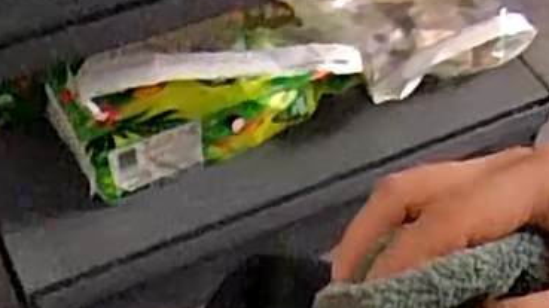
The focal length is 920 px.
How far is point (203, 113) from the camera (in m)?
0.96
